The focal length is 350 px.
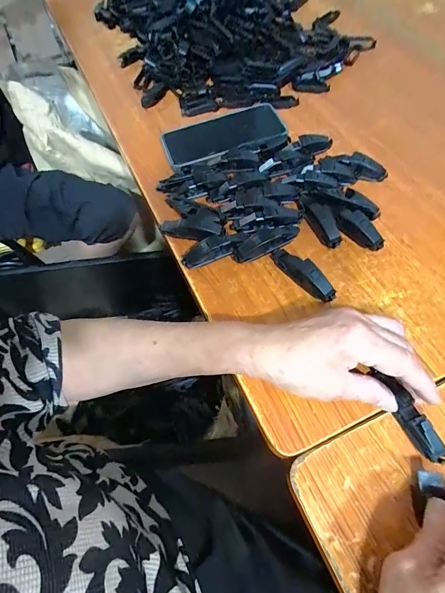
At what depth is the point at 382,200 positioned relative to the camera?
1.384ft

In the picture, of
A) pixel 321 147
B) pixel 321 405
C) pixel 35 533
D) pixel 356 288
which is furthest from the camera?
pixel 321 147

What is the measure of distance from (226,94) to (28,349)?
48.7 centimetres

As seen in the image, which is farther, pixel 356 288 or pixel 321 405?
pixel 356 288

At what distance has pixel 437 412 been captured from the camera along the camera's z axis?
0.966 feet

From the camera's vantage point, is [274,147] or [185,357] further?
[274,147]

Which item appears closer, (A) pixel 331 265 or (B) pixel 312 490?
(B) pixel 312 490

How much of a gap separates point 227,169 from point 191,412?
54.0 centimetres

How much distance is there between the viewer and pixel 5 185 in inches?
24.14

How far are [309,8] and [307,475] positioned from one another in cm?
81.9

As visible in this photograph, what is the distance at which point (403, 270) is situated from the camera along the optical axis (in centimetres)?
37.2

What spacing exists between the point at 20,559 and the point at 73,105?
82.1 centimetres

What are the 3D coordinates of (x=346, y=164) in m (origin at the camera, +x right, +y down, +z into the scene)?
(0.154, -0.164, 0.441)

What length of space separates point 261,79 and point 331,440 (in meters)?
0.53

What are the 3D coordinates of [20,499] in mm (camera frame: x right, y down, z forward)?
(-115, 116, 195)

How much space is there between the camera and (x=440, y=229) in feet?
1.32

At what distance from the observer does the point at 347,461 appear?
282mm

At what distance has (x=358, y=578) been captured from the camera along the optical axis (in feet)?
0.81

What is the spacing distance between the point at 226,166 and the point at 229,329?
24.8 cm

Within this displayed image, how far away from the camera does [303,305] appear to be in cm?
35.7

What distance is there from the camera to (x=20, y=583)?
6.47 inches

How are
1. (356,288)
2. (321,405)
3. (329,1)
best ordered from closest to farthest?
1. (321,405)
2. (356,288)
3. (329,1)

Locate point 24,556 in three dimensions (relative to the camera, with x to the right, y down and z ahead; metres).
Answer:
(-0.100, 0.132, 0.172)
